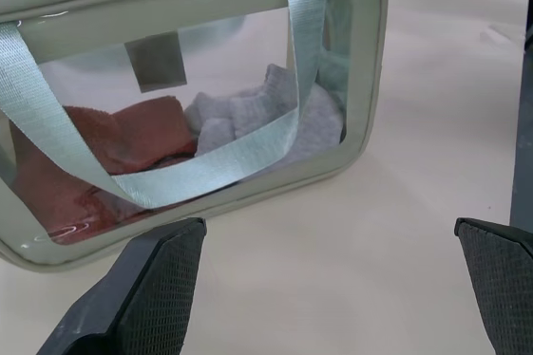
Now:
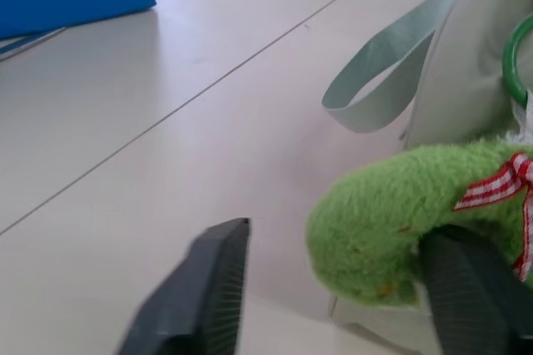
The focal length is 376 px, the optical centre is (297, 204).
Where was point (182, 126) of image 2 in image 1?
hidden
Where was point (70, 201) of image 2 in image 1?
out of view
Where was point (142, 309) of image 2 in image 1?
on the gripper
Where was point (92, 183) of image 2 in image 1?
out of view
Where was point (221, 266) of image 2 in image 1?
on the gripper
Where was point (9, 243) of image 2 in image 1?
out of view
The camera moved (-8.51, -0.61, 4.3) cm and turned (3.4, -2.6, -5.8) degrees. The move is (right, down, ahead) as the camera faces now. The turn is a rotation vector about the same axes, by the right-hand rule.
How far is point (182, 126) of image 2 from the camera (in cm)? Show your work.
Match in image 1: hidden, so can't triangulate
Depth ~ 28.6 cm
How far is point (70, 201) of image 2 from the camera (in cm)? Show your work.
Match in image 1: out of view, so can't triangulate
Depth ~ 23.4 cm
